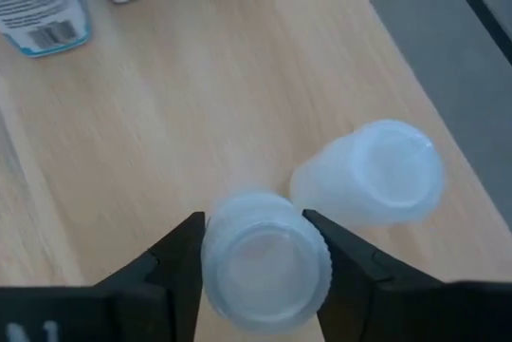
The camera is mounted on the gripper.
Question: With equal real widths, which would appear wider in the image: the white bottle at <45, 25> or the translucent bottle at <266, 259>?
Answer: the translucent bottle

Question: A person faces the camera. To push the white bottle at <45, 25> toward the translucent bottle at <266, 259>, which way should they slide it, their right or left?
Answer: left

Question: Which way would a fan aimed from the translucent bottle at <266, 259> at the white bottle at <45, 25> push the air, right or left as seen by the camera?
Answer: left

